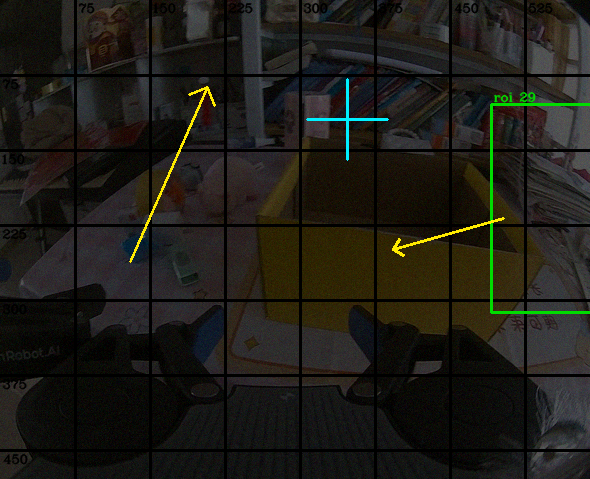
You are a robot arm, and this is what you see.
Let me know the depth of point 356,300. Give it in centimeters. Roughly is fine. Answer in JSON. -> {"answer_cm": 22}
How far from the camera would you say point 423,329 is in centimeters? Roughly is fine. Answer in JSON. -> {"answer_cm": 23}
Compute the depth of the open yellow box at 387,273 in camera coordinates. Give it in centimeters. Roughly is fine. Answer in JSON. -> {"answer_cm": 20}
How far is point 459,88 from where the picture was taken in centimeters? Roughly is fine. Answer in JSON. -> {"answer_cm": 57}
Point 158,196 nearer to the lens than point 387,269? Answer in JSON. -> {"answer": false}
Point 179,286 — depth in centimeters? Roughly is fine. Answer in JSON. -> {"answer_cm": 30}
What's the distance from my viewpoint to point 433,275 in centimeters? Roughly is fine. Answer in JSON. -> {"answer_cm": 19}
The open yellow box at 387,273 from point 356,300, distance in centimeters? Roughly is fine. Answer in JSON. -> {"answer_cm": 4}
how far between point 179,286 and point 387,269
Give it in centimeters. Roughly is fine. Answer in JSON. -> {"answer_cm": 23}
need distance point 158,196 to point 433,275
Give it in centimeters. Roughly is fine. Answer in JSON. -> {"answer_cm": 34}
